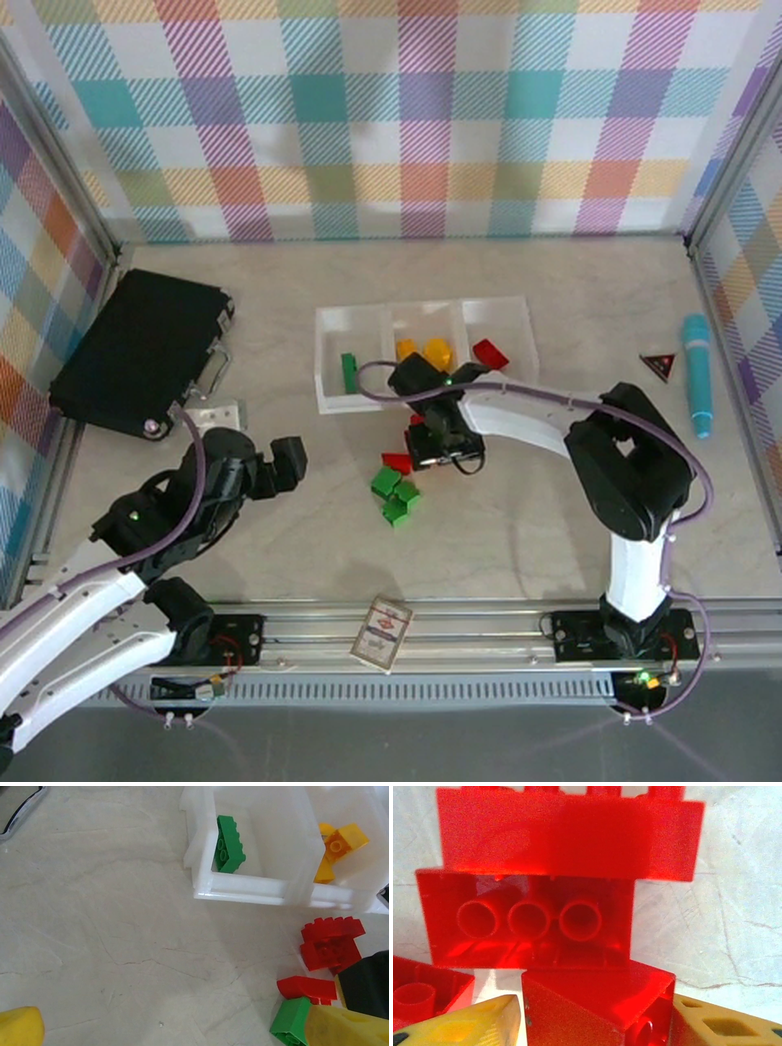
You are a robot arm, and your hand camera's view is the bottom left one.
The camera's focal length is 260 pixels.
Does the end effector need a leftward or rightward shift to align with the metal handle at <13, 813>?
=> left
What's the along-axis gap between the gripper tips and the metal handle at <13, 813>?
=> roughly 23.2 centimetres
